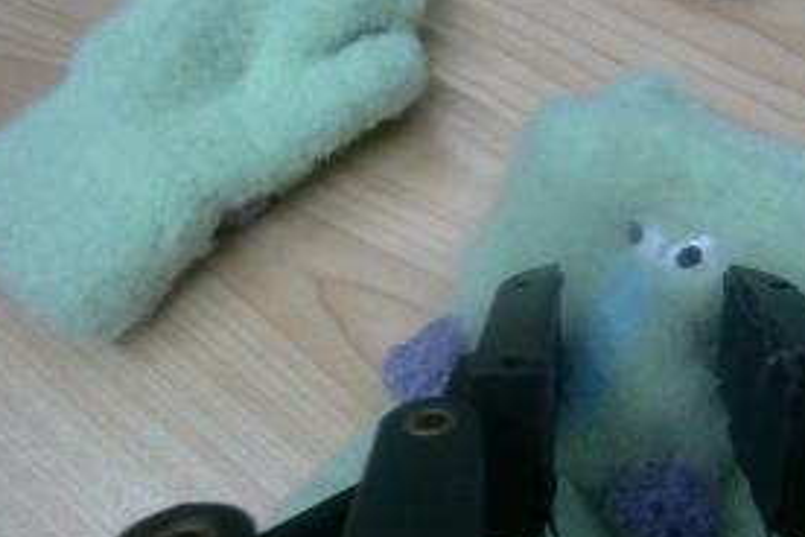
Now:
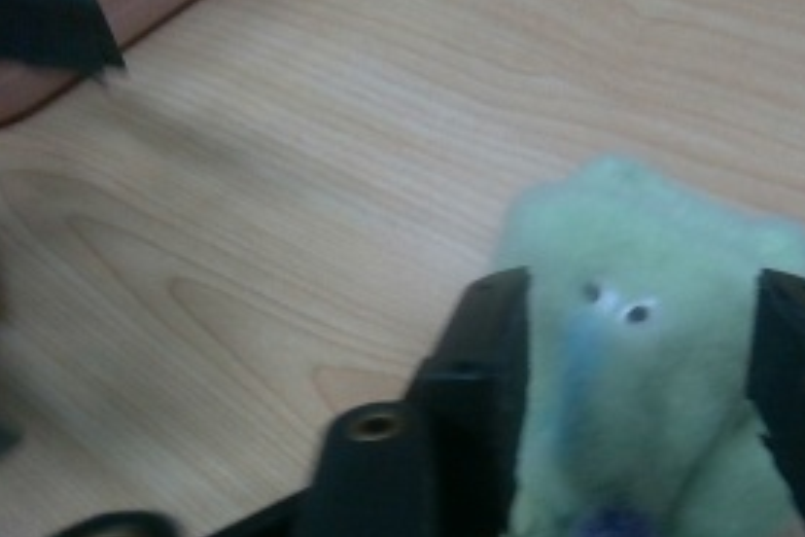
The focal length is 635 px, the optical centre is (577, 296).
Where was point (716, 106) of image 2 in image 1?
out of view
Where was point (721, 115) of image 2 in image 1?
out of view
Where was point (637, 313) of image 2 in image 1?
moved
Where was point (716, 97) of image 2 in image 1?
out of view
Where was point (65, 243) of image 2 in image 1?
out of view
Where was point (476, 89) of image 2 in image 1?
out of view
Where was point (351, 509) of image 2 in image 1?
on the gripper
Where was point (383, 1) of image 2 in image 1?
out of view
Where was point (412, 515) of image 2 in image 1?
on the gripper
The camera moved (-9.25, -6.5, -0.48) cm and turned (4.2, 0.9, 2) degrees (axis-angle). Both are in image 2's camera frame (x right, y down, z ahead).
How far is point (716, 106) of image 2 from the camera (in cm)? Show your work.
Same point in image 1: out of view, so can't triangulate
Depth by eye ≈ 21.9 cm
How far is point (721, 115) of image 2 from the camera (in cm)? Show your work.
Same point in image 1: out of view, so can't triangulate
Depth by eye ≈ 21.7 cm
